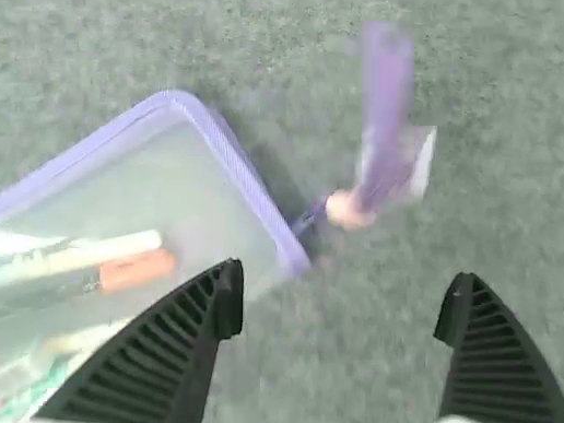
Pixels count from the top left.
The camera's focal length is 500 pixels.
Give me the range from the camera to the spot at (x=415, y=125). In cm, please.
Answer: I'd estimate 28.6 cm.
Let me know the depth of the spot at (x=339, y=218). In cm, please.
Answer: Roughly 28.4 cm from the viewpoint.
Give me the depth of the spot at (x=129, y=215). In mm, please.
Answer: It's 291 mm away.
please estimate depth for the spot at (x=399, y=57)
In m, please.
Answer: 0.291 m from the camera.
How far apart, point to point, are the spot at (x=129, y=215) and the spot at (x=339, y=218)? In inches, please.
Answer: They're about 4.8 in apart.
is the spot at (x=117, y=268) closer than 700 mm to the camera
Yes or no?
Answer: yes
